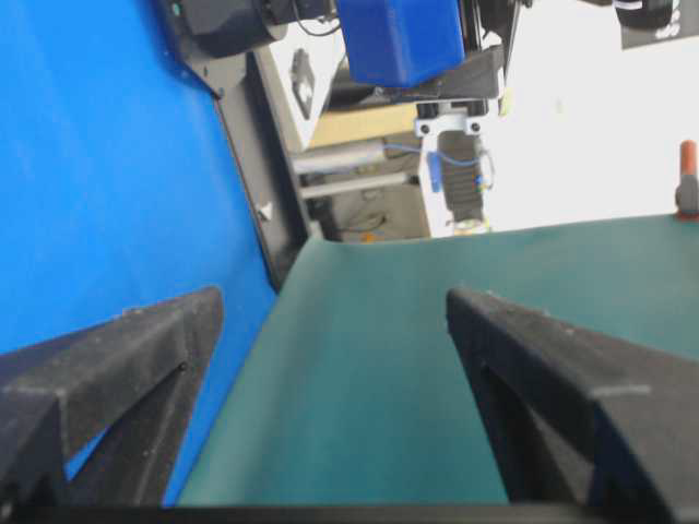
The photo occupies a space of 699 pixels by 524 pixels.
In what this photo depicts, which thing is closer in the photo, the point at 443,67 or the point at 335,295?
the point at 443,67

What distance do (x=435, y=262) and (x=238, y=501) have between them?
43.6 cm

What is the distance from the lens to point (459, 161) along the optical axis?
9.188 ft

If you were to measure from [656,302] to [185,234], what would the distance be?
1.622 feet

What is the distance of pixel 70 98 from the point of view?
0.537 meters

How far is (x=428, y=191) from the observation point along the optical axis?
8.666 feet

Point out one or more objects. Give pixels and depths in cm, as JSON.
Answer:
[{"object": "block", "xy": [400, 40], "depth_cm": 29.1}]

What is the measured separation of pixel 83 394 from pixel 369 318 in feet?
2.466

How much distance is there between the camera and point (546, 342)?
0.372 ft

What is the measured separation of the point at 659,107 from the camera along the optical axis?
9.475 feet

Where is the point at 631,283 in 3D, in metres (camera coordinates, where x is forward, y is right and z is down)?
(0.793, 0.322, 0.014)

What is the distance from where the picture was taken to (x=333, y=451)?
652mm

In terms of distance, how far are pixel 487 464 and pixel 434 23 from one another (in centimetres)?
42.2

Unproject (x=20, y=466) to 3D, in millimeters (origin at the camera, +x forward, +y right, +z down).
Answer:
(79, -36, 22)

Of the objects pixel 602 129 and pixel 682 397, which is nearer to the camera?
pixel 682 397

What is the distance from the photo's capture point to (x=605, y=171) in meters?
3.032

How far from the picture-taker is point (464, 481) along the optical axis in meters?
0.596

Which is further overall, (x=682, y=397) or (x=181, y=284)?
(x=181, y=284)
